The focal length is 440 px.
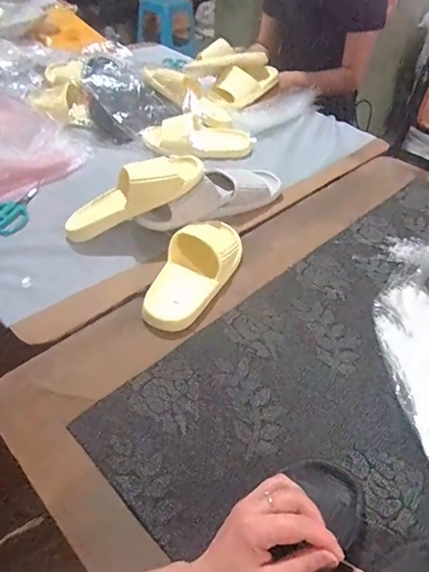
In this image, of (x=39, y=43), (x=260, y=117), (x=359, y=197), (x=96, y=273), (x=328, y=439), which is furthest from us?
(x=39, y=43)

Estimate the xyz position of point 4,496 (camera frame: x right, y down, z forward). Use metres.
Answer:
(-0.422, 0.422, 0.891)

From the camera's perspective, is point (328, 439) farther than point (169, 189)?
No

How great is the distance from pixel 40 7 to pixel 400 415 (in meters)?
1.552

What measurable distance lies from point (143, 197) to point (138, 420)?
14.31 inches

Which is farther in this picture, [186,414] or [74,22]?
[74,22]

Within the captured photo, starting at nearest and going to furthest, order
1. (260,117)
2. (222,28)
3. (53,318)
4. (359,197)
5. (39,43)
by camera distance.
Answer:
(53,318)
(359,197)
(260,117)
(39,43)
(222,28)

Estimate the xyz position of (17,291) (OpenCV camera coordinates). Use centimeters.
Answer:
(-30.0, 0.8, 67.6)

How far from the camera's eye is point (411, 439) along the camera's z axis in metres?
0.541

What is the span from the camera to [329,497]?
461 millimetres

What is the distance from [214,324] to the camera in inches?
25.95

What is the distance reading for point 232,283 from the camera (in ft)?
2.382

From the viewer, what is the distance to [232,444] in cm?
52.5

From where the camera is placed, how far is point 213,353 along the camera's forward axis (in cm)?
62.2

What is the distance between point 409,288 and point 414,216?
0.263 metres

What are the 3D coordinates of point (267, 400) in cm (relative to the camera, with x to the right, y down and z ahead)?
(6.8, 14.7, 57.2)

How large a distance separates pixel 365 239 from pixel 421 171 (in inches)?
12.83

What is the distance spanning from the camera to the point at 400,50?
225.1cm

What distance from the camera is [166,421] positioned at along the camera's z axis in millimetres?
543

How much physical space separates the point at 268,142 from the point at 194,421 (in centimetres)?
73.0

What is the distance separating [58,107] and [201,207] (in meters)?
0.477

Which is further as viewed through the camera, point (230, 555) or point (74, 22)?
point (74, 22)

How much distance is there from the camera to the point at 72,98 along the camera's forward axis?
1019 mm
